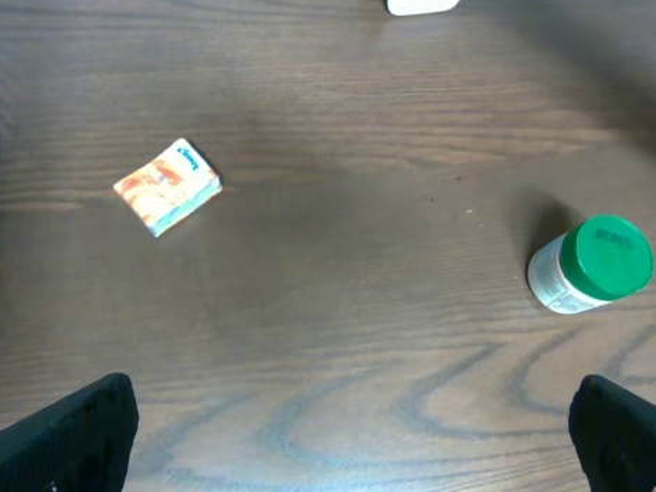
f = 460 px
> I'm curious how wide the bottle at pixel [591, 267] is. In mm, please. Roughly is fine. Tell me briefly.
Around 61 mm across.
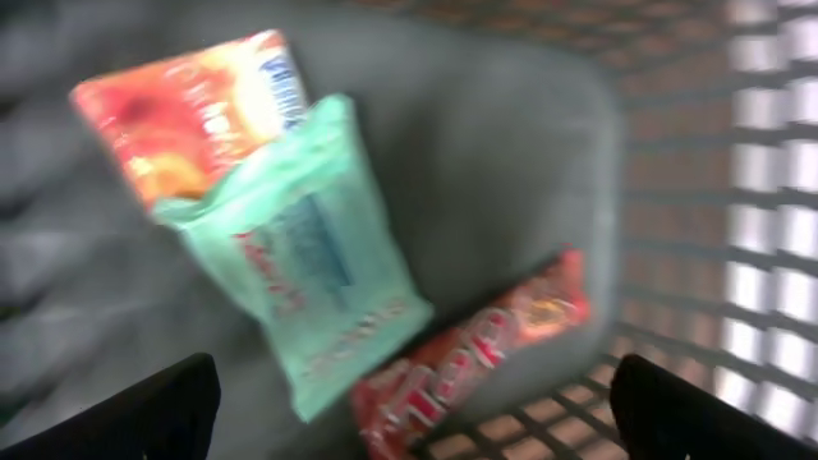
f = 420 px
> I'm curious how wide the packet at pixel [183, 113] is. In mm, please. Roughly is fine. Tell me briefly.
Around 47 mm across.
